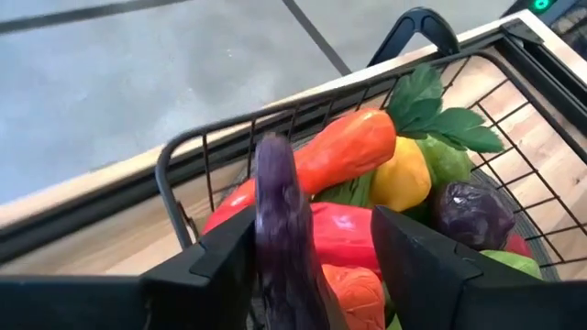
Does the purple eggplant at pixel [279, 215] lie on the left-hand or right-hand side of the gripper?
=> The answer is left.
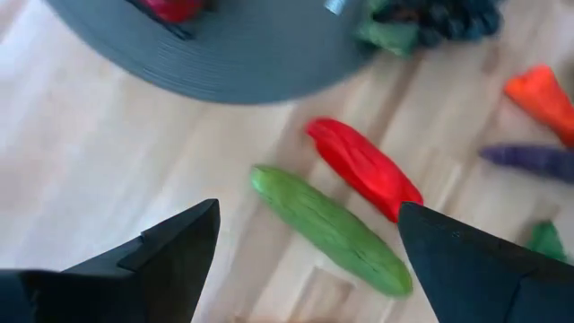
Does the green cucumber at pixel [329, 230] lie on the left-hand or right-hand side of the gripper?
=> The answer is right.
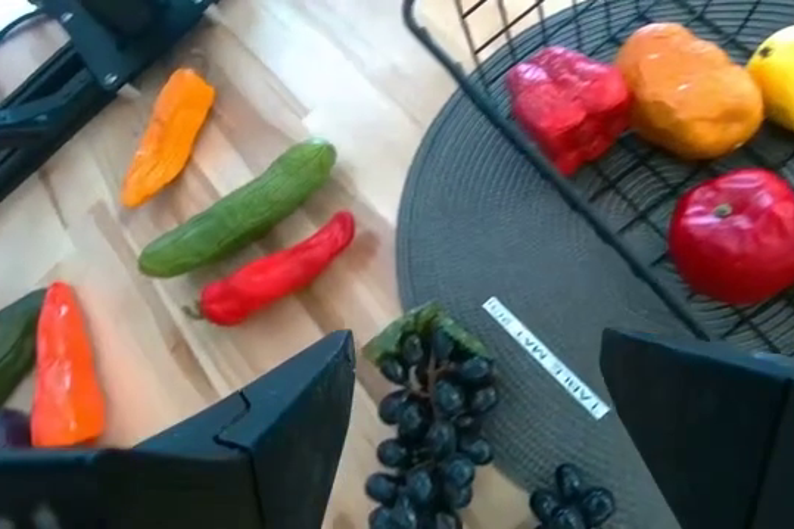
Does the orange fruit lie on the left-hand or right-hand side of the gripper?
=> The answer is right.
